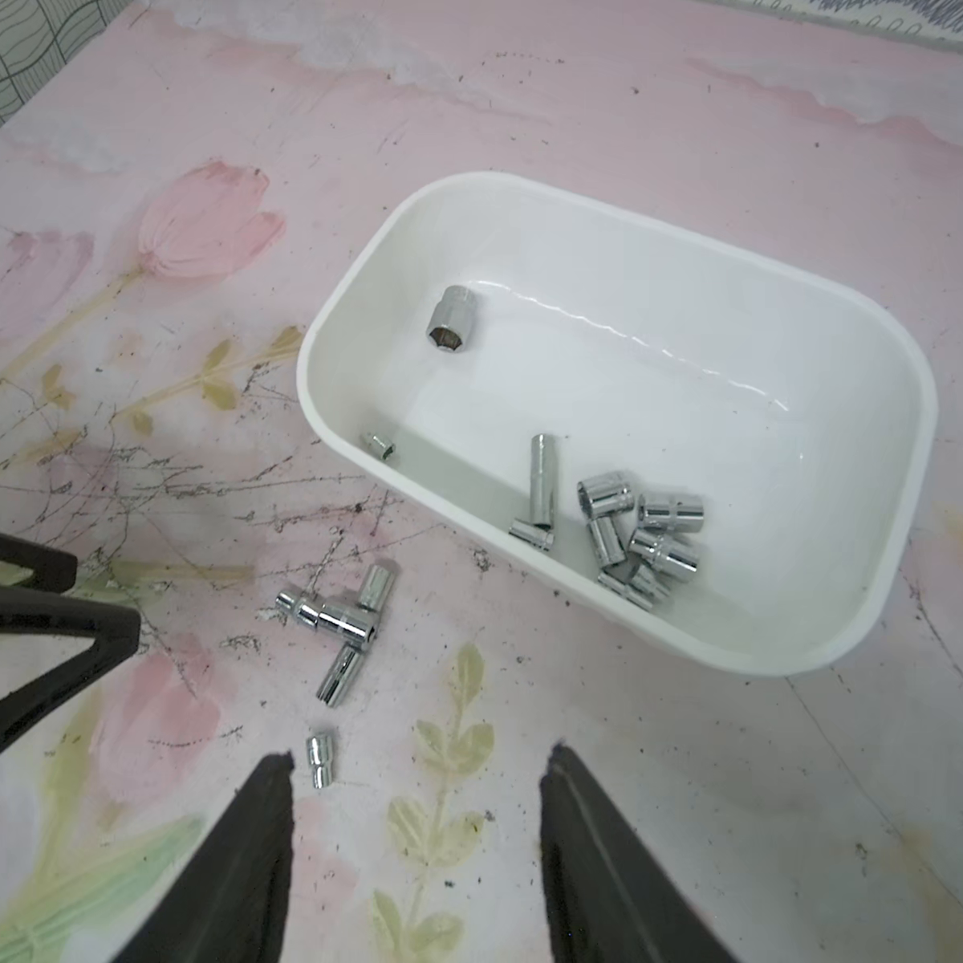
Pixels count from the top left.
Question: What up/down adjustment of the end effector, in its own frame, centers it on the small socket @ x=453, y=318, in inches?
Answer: The gripper should go 1.0in up.

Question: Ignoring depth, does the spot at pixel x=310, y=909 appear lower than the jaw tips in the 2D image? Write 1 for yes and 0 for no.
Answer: 1.

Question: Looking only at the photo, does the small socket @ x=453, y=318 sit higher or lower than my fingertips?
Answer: In the photo, the small socket @ x=453, y=318 appears higher than the fingertips.

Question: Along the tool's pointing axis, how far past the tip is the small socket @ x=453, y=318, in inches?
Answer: Something like 9.6in.

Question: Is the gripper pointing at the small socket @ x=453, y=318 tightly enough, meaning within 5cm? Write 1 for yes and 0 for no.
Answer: 1

